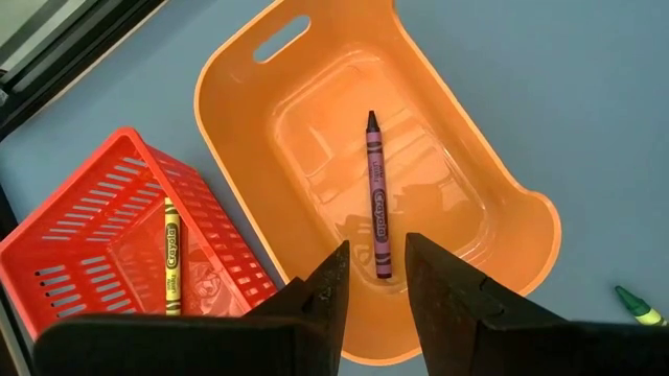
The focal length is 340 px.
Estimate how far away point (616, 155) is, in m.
0.170
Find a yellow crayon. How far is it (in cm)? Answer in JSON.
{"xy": [168, 251], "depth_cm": 21.9}
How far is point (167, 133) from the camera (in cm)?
23.2
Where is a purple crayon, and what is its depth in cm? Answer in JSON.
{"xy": [373, 198], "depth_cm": 18.8}
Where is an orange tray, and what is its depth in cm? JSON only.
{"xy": [459, 136], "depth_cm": 16.4}
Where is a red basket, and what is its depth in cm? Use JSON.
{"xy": [94, 218], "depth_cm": 20.9}
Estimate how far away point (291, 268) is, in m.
0.149
